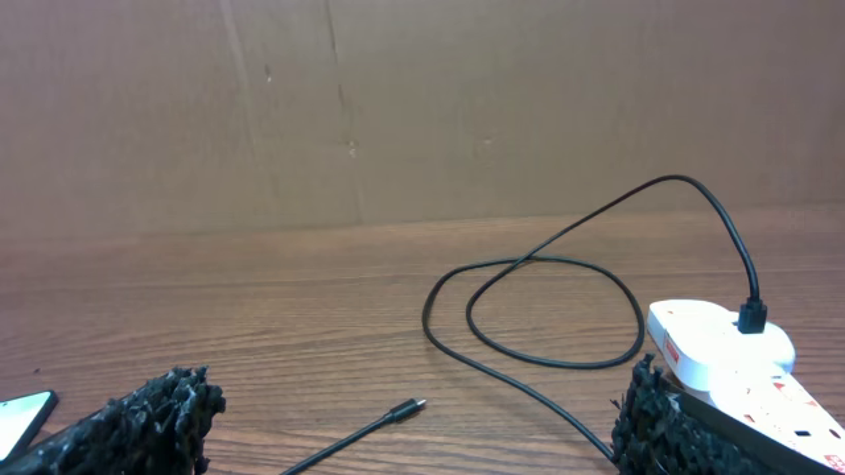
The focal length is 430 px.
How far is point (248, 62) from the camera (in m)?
0.582
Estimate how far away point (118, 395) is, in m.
0.371
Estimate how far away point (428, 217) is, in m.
0.647
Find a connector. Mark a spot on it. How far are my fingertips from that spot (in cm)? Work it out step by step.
Where the fingertips would meet: pixel (417, 392), depth ≈ 9.5 cm
Connector: pixel (753, 310), depth ≈ 28.0 cm
Forward = object depth − fingertip depth = 28.0 − 9.5 = 18.5 cm
Right of the fingertips ≈ 22.1 cm
Down from the fingertips ≈ 1.5 cm
Total distance = √(forward² + right² + down²) = √(18.5² + 22.1² + 1.5²) = 28.9 cm
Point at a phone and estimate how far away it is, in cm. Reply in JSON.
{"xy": [24, 411], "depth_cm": 35.3}
